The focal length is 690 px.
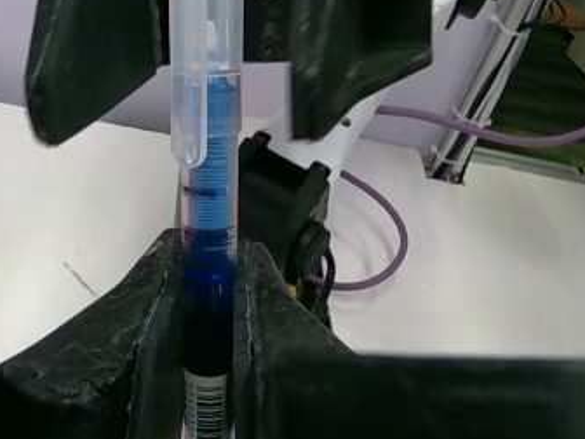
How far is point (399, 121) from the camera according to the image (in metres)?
0.80

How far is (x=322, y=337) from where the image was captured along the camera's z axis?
0.09 m

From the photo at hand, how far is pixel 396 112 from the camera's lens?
0.76 m

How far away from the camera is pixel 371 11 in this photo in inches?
6.45

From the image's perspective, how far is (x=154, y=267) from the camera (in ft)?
0.40

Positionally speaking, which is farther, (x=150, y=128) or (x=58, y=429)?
(x=150, y=128)

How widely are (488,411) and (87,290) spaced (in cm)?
52.3

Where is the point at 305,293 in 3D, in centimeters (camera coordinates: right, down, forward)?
(1.0, 6.0, 56.4)

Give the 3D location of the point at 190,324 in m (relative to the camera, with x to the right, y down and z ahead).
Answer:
(-0.016, 0.017, 0.109)

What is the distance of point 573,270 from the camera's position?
73.6cm

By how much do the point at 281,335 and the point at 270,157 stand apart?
0.37 meters

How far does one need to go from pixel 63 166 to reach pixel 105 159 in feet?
0.14

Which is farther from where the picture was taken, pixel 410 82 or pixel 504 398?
pixel 410 82

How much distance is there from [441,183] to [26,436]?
783 mm

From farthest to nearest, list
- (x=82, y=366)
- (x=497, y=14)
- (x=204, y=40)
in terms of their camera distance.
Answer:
1. (x=497, y=14)
2. (x=204, y=40)
3. (x=82, y=366)

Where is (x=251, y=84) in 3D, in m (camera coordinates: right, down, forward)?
(-0.045, -0.148, 0.744)

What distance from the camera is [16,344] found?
470 millimetres

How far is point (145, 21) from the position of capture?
158mm

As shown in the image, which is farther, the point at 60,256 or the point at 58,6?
the point at 60,256

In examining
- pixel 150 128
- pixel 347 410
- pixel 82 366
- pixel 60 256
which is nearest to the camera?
pixel 347 410

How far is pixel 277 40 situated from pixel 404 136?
0.65m

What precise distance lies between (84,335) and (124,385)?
19 mm

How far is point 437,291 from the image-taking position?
2.126 feet
